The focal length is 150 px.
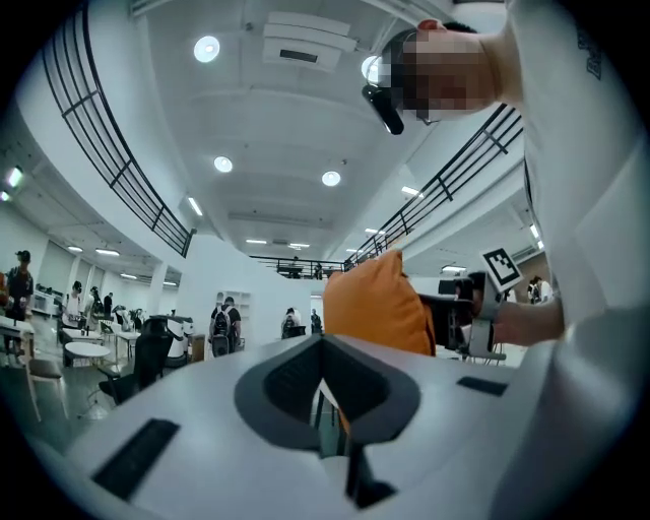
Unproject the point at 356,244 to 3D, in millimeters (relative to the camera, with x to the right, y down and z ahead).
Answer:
(2025, -959, 9273)

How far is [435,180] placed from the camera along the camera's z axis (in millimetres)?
2510

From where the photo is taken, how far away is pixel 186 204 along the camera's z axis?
501.9cm

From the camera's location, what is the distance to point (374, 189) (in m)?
4.621

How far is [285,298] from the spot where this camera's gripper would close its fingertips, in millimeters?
4356

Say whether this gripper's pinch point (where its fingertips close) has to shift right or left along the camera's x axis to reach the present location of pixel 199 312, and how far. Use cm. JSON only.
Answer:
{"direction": "left", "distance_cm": 327.2}

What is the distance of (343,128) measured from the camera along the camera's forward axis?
11.587ft

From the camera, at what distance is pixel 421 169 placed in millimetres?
3049

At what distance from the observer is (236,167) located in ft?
14.451

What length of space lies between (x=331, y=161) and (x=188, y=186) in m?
4.725

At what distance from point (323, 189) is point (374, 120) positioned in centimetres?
303.8

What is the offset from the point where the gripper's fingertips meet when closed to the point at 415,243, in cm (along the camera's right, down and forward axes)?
(193.1, -40.4, 284.0)

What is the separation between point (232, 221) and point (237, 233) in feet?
3.439

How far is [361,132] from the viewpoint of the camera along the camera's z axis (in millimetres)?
3612

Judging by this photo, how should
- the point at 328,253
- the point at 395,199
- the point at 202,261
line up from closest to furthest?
the point at 202,261
the point at 395,199
the point at 328,253

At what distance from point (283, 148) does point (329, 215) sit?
3720mm

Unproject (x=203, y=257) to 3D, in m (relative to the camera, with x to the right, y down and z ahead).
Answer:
(-3.597, -0.070, 3.900)

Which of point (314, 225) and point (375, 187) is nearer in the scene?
point (375, 187)

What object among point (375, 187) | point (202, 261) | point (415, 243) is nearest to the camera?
point (415, 243)

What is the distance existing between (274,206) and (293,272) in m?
3.057

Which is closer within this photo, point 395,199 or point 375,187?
point 375,187

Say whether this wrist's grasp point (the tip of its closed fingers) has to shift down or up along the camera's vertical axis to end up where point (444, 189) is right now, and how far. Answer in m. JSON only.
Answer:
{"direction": "up", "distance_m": 1.404}

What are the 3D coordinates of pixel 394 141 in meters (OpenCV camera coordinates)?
(1.932, -3.247, 3.374)

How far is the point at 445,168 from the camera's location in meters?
2.235

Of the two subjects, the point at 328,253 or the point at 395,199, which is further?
the point at 328,253

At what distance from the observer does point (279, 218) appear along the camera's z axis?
23.679 ft

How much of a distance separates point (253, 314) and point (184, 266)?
2599 millimetres
